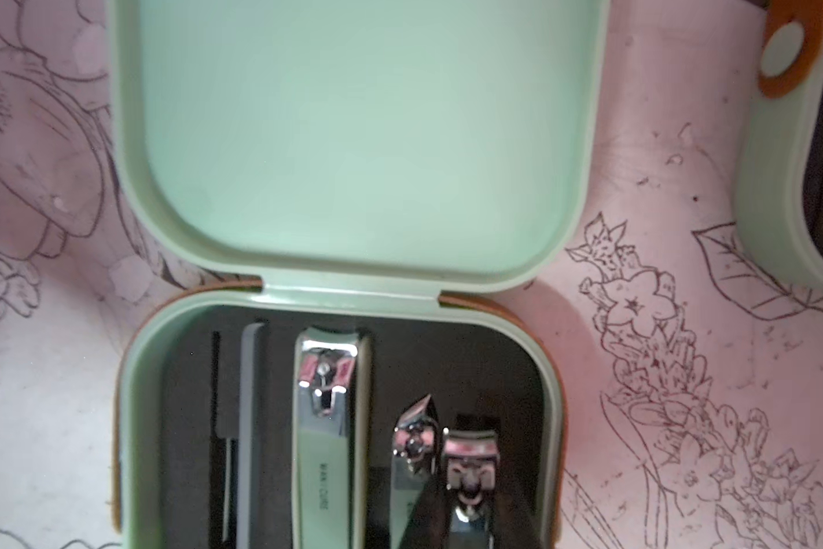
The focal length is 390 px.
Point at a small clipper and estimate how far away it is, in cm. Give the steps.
Pixel: (328, 350)
Endpoints: (296, 474), (351, 475)
Size in the image = √((351 - 296)² + (475 - 474)²) = 55 px
Physical size ≈ 1.4 cm
Distance from the camera = focal length × physical size / size in the image = 390 × 1.4 / 55 = 9.9 cm
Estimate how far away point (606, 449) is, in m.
0.119
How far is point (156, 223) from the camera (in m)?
0.090
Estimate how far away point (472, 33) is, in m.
0.094
